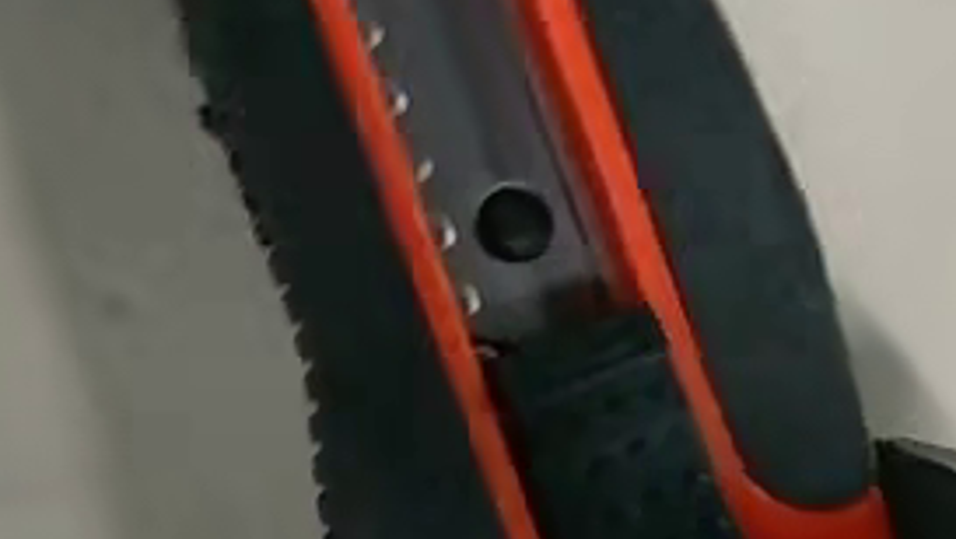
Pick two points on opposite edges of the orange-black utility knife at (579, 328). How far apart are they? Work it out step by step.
True size ≈ 3.5 cm
Edges: (311, 402), (822, 263)
Apparent size = √((822 − 311)² + (402 − 263)²) = 530 px
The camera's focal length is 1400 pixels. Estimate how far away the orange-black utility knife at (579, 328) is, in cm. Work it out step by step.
Distance = focal length × true size ÷ apparent size = 1400 × 3.5 ÷ 530 = 9.2 cm
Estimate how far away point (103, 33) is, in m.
0.10
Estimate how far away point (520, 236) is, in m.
0.09
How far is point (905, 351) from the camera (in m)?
0.10
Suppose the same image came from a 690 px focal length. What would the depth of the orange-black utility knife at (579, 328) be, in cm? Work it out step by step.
Distance = focal length × true size ÷ apparent size = 690 × 3.5 ÷ 530 = 4.6 cm
